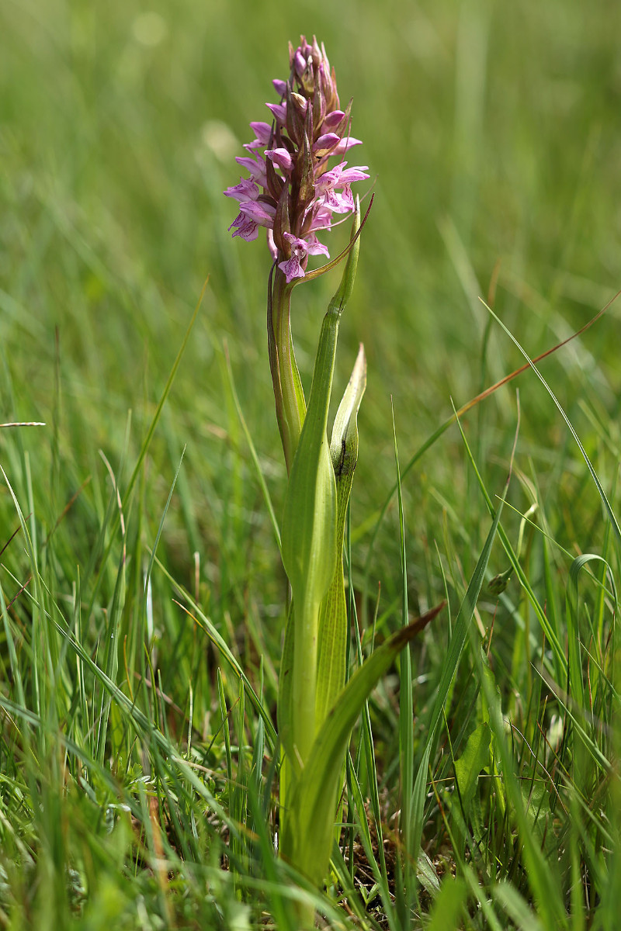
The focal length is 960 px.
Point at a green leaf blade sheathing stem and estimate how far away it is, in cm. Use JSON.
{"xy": [336, 590], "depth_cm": 28.9}
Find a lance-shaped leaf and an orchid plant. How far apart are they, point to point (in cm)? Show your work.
Lance-shaped leaf: at (311, 536), depth ≈ 27.2 cm
Orchid plant: at (316, 465), depth ≈ 27.0 cm
Gap across the image ≈ 2.0 cm
Depth gap = 27.2 − 27.0 = 0.2 cm
Distance = √(gap across the image² + depth gap²) = √(2.0² + 0.2²) = 2.0 cm
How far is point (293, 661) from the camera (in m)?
0.282
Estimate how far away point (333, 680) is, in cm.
28.5
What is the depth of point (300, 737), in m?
0.280
